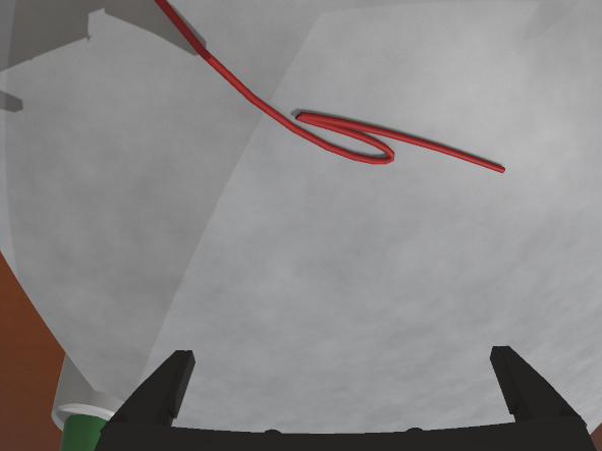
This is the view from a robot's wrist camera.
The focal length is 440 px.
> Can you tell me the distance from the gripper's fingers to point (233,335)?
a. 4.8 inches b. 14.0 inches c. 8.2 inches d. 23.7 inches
c
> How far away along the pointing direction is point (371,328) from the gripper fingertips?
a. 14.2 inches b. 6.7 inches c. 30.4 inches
b
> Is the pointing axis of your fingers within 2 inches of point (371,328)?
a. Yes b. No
b
